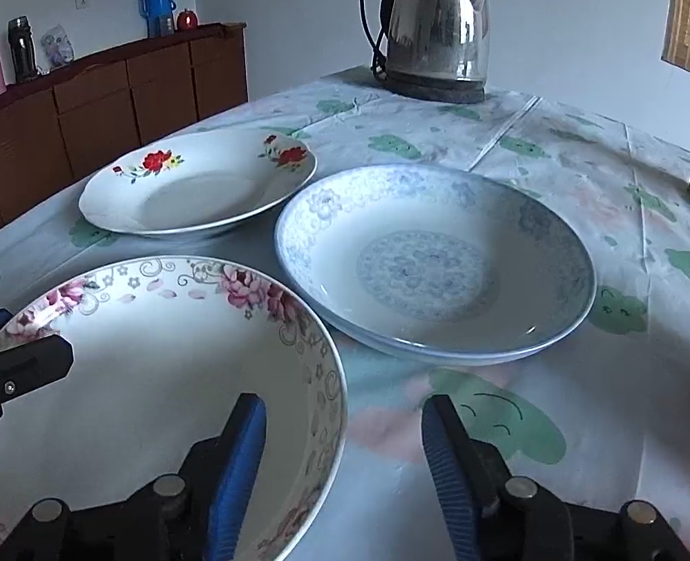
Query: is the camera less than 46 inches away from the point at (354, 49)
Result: No
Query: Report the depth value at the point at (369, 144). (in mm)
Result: Roughly 404 millimetres
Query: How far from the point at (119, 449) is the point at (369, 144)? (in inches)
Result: Roughly 13.7 inches
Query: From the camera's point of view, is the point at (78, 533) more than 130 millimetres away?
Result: No
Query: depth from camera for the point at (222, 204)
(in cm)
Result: Roughly 29.7 centimetres
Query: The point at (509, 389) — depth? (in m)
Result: Roughly 0.180 metres
